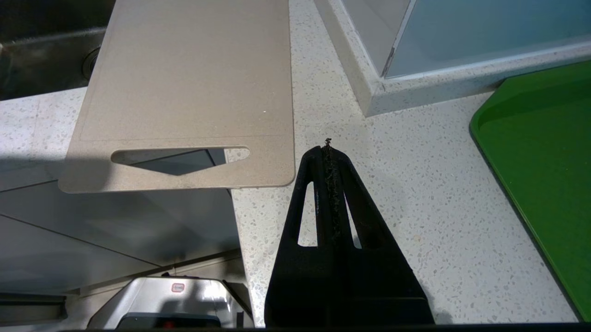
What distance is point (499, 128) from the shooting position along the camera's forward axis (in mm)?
355

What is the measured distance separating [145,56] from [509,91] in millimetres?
458

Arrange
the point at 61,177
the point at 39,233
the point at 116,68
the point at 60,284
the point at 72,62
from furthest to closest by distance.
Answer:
1. the point at 60,284
2. the point at 72,62
3. the point at 39,233
4. the point at 116,68
5. the point at 61,177

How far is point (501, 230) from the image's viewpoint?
0.985ft

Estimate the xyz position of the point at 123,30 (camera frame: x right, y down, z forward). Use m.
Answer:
(-0.243, -0.193, 0.417)

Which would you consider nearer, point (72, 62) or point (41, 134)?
point (41, 134)

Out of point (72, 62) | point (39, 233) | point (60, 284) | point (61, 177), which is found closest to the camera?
point (61, 177)

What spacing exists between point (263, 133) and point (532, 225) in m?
0.29

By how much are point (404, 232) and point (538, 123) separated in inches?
9.09

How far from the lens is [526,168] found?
332 millimetres

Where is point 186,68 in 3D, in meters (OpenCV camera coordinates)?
(-0.142, -0.128, 0.385)

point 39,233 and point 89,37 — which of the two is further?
point 89,37

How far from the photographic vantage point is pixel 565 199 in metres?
0.32

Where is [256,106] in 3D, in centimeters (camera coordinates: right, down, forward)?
(-4.8, -7.3, 35.9)

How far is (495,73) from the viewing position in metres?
0.35

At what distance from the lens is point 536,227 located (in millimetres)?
299

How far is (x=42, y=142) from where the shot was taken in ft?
1.12

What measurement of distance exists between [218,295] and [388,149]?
675 millimetres

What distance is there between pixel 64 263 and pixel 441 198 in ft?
2.61

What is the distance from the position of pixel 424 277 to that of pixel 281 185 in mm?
163

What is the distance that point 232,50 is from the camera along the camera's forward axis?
400 millimetres

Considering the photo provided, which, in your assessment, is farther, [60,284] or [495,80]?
[60,284]

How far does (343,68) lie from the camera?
1.274ft
